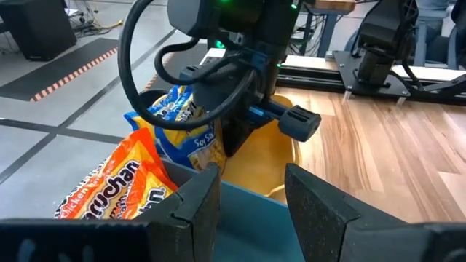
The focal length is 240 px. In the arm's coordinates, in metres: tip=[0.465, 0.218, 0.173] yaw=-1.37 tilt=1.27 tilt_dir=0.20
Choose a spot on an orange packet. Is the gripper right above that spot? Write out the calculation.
Orange packet: pixel (109, 185)
Where the gripper would land: below the image
Gap right in the image: about -0.113 m
Gap up in the image: about 0.048 m
Image right, in the arm's axes = (cos(yaw), sin(yaw)) = (cos(-1.37), sin(-1.37)) = (0.199, -0.980)
Image up, in the arm's axes = (-sin(yaw), cos(yaw)) = (0.980, 0.199)
Move = gap right * image right + gap up * image up = -0.113 * (0.199, -0.980) + 0.048 * (0.980, 0.199) = (0.025, 0.120) m
New position = tip + move = (0.465, 0.218) + (0.025, 0.120) = (0.490, 0.338) m
Length of the move = sqrt(0.025^2 + 0.120^2) = 0.123 m
Lined up (within 0.02 m)? 0.123 >= 0.02, so no
